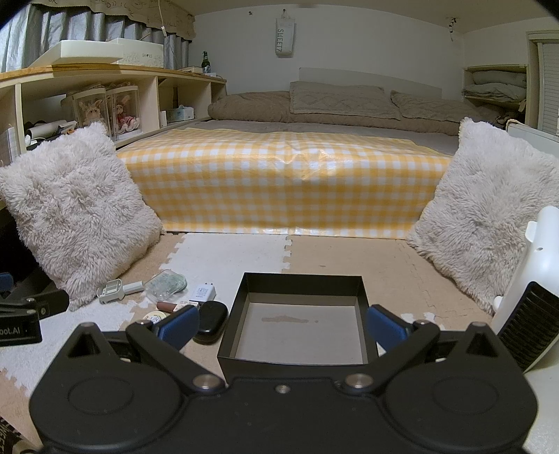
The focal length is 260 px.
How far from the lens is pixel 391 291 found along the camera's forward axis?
48.8cm

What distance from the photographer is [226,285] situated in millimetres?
516

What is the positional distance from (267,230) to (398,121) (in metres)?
1.352

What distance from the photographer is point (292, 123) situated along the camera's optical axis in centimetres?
153.3

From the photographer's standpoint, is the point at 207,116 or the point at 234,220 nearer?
the point at 234,220

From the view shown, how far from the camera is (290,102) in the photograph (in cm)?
154.6

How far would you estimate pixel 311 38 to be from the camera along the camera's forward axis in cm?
152.8

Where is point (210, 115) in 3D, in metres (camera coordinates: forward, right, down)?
(1.538, -0.504, -0.845)

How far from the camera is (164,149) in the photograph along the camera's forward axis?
1.961ft

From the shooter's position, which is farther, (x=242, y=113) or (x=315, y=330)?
(x=242, y=113)

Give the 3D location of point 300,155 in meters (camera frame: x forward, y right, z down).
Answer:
(0.579, 0.034, -0.199)

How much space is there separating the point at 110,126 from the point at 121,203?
0.516m

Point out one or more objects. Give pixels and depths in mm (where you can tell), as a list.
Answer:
- dark grille (527,300)
- empty black box (297,332): 407 mm
- case (210,321): 391 mm

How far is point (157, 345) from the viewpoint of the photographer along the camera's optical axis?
0.068 m

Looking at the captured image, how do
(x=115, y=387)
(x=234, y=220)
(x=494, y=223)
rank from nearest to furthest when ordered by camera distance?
1. (x=115, y=387)
2. (x=494, y=223)
3. (x=234, y=220)

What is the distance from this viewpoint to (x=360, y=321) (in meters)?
0.409

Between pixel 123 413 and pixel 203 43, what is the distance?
2319mm

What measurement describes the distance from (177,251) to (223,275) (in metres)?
0.172
